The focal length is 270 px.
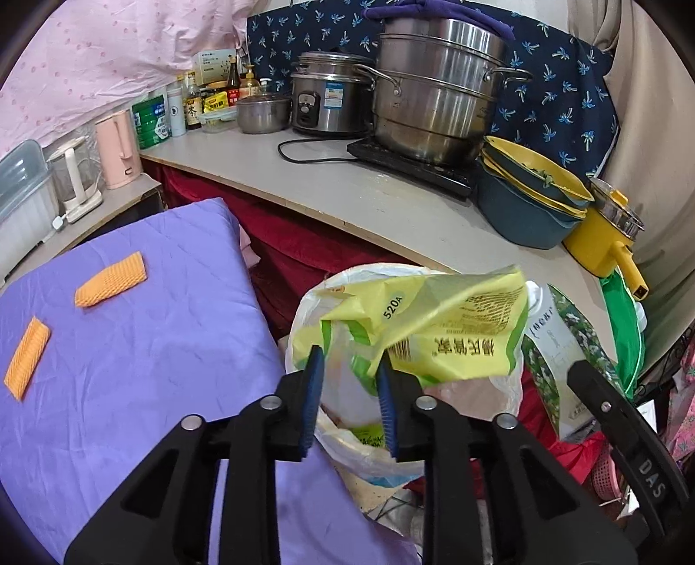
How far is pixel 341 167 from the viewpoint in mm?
522

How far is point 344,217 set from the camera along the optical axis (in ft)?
1.27

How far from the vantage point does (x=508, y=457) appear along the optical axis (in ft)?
0.16

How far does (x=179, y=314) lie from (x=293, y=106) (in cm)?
64.9

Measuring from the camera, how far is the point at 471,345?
4.61 inches

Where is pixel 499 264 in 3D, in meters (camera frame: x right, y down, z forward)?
(0.225, -0.027, 0.353)

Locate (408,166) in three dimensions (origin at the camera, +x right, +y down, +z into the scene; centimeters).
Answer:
(11.8, -22.7, 48.0)

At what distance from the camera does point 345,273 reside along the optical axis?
0.32m

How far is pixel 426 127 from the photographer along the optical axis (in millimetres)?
425

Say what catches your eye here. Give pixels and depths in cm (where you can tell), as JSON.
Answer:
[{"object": "large steel steamer pot", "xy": [439, 96], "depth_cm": 37.2}, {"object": "rice cooker", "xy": [330, 100], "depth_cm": 58.3}, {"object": "pale counter", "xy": [374, 204], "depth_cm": 42.3}, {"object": "black hob", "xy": [417, 167], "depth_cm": 47.2}, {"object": "purple cloth", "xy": [152, 370], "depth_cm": 22.1}, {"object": "pink kettle", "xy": [118, 152]}]

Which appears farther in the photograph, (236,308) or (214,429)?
(236,308)

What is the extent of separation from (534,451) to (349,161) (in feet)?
1.96

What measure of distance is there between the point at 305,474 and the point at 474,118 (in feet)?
1.95

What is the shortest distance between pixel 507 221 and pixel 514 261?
0.07m

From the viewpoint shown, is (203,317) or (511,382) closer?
(511,382)

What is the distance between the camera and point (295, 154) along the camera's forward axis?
1.865 ft

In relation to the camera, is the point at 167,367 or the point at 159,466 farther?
the point at 167,367

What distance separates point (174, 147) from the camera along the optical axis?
639 millimetres
